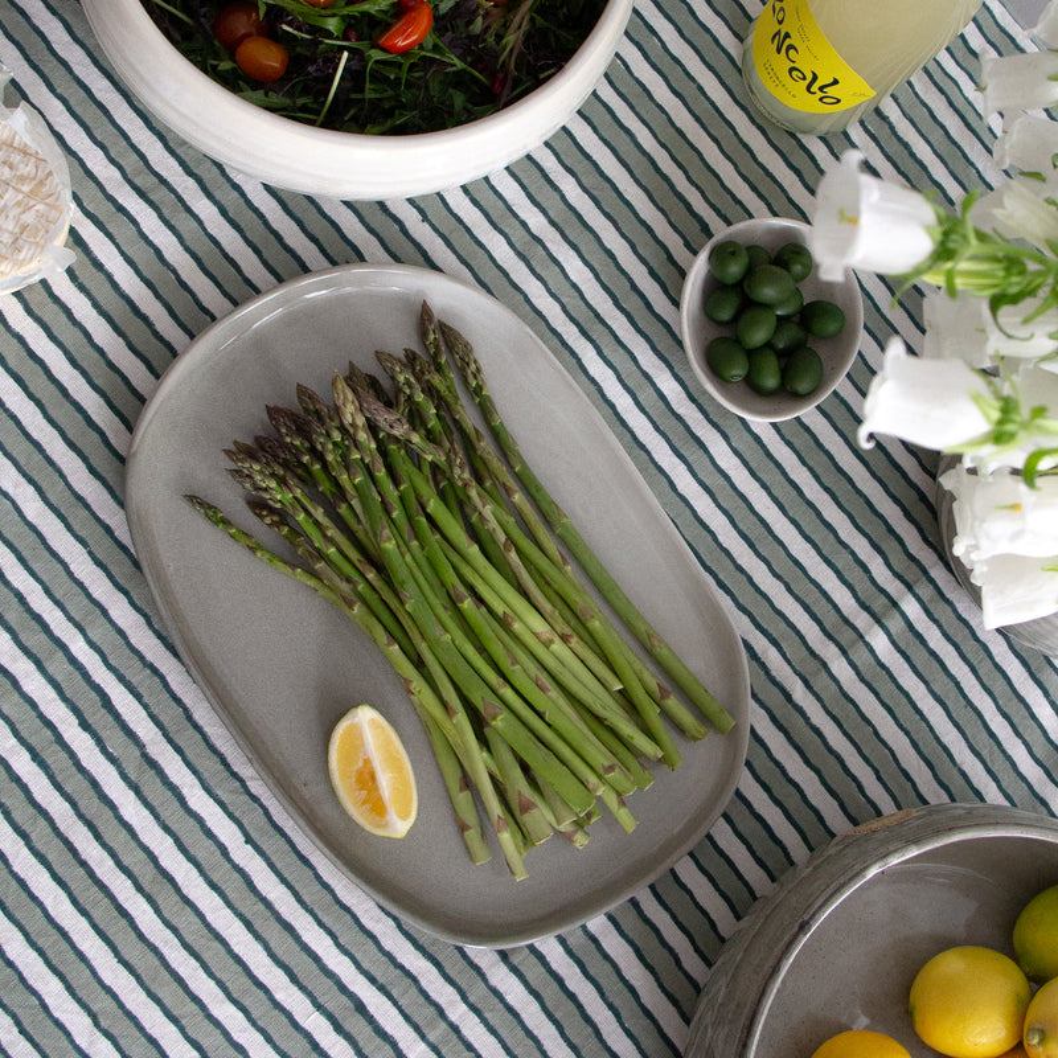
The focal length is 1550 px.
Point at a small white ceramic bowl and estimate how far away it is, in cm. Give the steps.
Position in the image: (810, 288)
Endpoints: (735, 225), (796, 413)
Size in pixels = √((796 − 735)² + (413 − 225)²) = 198 px
Real size ≈ 9.6 cm
Depth = focal length × real size ÷ size in pixels = 1550 × 9.6 ÷ 198 = 75.2 cm
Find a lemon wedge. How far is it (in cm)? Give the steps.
Position in the image: (372, 773)
Endpoints: (349, 710), (396, 836)
Size in pixels = √((396 − 349)² + (836 − 710)²) = 134 px
Real size ≈ 6.2 cm
Depth = focal length × real size ÷ size in pixels = 1550 × 6.2 ÷ 134 = 71.7 cm
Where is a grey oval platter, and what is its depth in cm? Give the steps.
Position in the image: (337, 667)
Endpoints: (221, 323), (618, 899)
Size in pixels = √((618 − 221)² + (899 − 323)²) = 700 px
Real size ≈ 33.2 cm
Depth = focal length × real size ÷ size in pixels = 1550 × 33.2 ÷ 700 = 73.5 cm
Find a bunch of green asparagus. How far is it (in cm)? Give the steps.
Position in the image: (468, 593)
Endpoints: (302, 386), (631, 827)
Size in pixels = √((631 − 302)² + (827 − 386)²) = 550 px
Real size ≈ 25.9 cm
Depth = focal length × real size ÷ size in pixels = 1550 × 25.9 ÷ 550 = 73.0 cm
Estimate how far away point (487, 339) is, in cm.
76.0
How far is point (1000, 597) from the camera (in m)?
0.552
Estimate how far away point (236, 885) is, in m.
0.735
